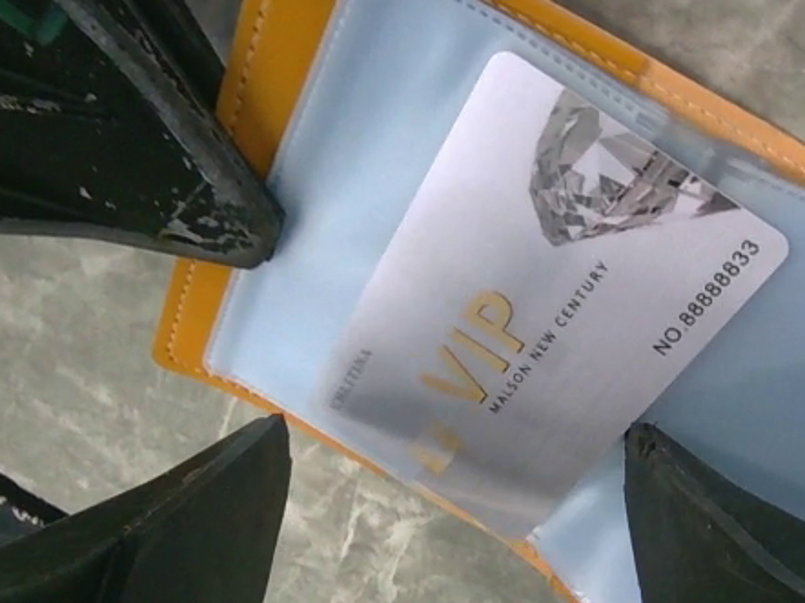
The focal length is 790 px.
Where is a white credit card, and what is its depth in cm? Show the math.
Position in the image: (572, 265)
Endpoints: (399, 227), (655, 399)
Span in the image = sqrt((655 - 399)**2 + (399 - 227)**2) = 308 px
Real span ~ 5.4 cm
Depth = focal length * real span / span in the image = 790 * 5.4 / 308 = 13.9 cm
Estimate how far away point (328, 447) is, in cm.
19.2
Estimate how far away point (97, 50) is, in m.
0.11
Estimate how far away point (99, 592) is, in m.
0.08
